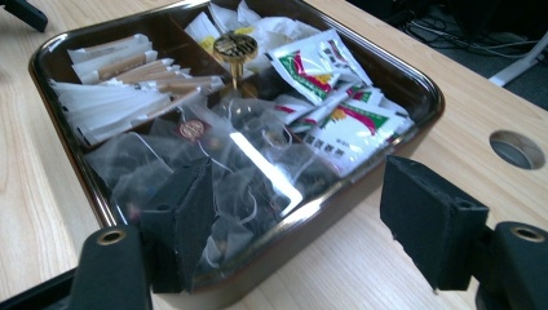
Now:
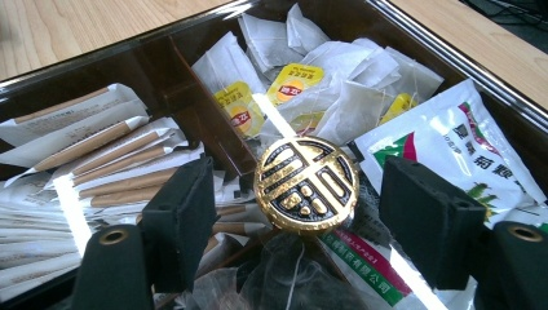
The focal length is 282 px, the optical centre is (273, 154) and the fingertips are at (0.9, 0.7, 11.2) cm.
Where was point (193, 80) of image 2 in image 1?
[184, 37]
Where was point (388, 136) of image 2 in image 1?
[286, 50]
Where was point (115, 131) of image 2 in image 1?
[138, 57]
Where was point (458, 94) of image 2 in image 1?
[327, 36]
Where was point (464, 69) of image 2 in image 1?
[332, 25]
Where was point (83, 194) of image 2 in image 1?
[124, 82]
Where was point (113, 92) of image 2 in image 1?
[137, 38]
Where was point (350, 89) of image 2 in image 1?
[269, 35]
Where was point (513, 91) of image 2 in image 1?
[357, 34]
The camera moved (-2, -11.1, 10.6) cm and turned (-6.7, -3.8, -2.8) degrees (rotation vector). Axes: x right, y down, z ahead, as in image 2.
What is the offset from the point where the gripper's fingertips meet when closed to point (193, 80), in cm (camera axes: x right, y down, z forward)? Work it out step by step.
Same point in image 1: (184, 37)
Lens distortion: small
With the camera's turn undone = (184, 37) rotated by (6.7, 3.8, 2.8) degrees = (206, -5)
Shift in y = -5 - 80 = -85 px
Pixels from centre = -5 - 154 = -159 px
Depth = (focal length * move down - pixels from centre * move ahead) / shift = (282 * (-11.1) - (-159) * 10.6) / (-85) = (-3130.2 - (-1685.4)) / (-85) = -1444.8 / (-85) = 17.0 cm
Right of the camera = (x - centre x) * depth / focal length = (193 - 273) * 17.0 / 282 = -4.8 cm
Down from the camera = (y - centre y) * depth / focal length = (80 - 154) * 17.0 / 282 = -4.5 cm
Offset = (right, down, depth) - fingertips = (-4.8, -4.5, 17.0) - (0.9, 0.7, 11.2) = (-5.7, -5.2, 5.8) cm
Is that point where the fingertips would close? no
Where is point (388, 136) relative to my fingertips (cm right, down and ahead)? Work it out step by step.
Same point in image 1: (286, 50)
Lens distortion: small
With the camera's turn undone = (286, 50) rotated by (6.7, 3.8, 2.8) degrees = (312, 11)
Shift in y = 11 - 136 = -125 px
Pixels from centre = 11 - 154 = -143 px
Depth = (focal length * move down - pixels from centre * move ahead) / shift = (282 * (-11.1) - (-143) * 10.6) / (-125) = (-3130.2 - (-1515.8)) / (-125) = -1614.4 / (-125) = 12.9 cm
Right of the camera = (x - centre x) * depth / focal length = (388 - 273) * 12.9 / 282 = 5.3 cm
Down from the camera = (y - centre y) * depth / focal length = (136 - 154) * 12.9 / 282 = -0.8 cm
Offset = (right, down, depth) - fingertips = (5.3, -0.8, 12.9) - (0.9, 0.7, 11.2) = (4.4, -1.5, 1.7) cm
Is that point where the fingertips would close? no
